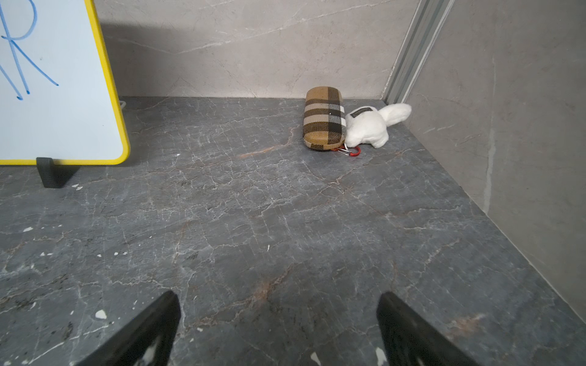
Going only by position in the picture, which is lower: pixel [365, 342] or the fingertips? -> pixel [365, 342]
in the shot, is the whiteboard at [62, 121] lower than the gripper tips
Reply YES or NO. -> NO
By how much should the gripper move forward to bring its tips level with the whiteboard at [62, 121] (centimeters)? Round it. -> 15
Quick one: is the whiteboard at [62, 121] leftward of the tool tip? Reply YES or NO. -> YES
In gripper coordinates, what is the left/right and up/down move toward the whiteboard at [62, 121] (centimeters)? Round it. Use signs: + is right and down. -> [-23, -5]
